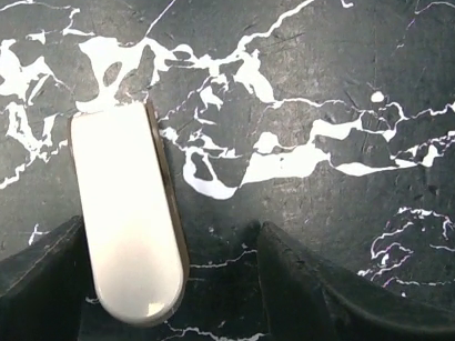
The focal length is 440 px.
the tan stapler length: 6cm
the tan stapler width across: 2cm
